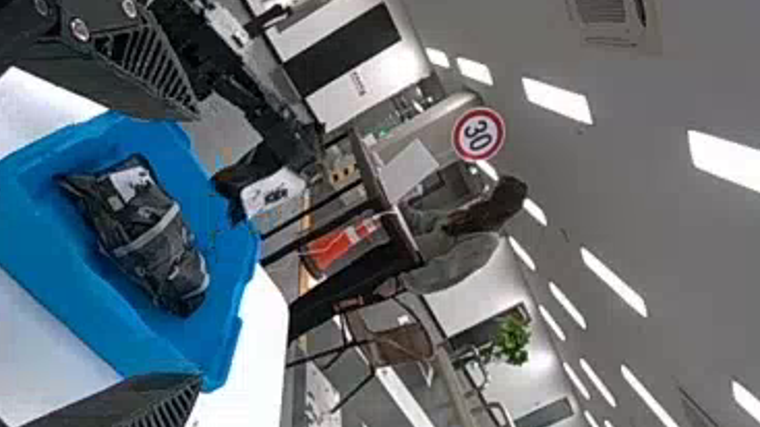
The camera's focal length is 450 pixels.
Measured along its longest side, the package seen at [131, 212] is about 16.9 cm.
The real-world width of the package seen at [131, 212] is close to 7.8 cm.
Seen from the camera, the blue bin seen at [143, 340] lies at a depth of 35.7 cm.
